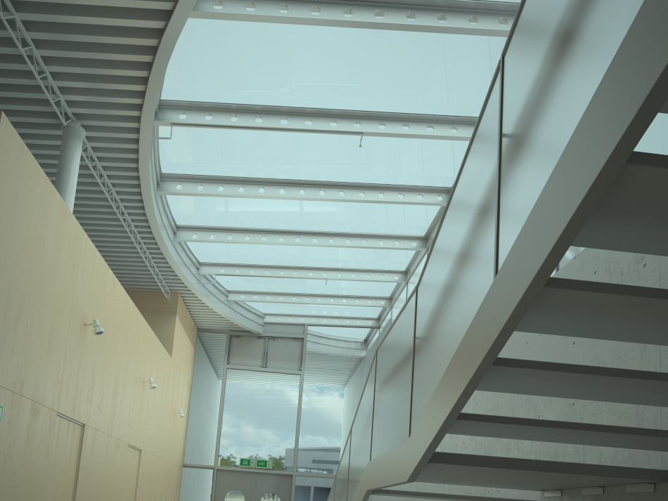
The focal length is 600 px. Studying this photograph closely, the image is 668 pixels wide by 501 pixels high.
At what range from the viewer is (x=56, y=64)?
6486 millimetres

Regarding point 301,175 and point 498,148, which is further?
point 301,175

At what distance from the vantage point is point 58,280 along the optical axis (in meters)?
6.19

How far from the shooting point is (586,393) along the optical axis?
2824 mm

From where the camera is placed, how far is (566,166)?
1894 millimetres

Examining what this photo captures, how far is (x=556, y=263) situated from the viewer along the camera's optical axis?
6.32 feet

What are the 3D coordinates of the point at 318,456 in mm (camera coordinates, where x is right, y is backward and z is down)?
(-379, -14416, 5078)

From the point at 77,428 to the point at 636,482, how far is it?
5.93 metres

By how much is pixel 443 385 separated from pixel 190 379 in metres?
12.8

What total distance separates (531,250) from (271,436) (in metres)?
13.5

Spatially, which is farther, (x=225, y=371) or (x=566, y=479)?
(x=225, y=371)

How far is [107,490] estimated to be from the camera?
7803mm

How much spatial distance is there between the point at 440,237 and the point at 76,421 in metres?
5.22

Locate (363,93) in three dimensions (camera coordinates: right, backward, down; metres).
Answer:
(0.34, -7.71, -1.73)

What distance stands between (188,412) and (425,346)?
40.1ft

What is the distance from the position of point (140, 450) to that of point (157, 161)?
4666 millimetres

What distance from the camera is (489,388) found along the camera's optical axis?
2867 mm

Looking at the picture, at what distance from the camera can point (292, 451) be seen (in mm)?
14412

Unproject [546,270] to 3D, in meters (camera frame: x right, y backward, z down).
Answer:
(0.67, -1.95, 0.06)

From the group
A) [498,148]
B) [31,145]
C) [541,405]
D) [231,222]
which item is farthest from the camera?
[231,222]

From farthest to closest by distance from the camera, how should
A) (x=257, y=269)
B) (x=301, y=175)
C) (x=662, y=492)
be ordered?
(x=257, y=269) > (x=301, y=175) > (x=662, y=492)

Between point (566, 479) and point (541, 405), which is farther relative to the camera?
point (541, 405)

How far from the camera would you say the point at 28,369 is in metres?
5.41
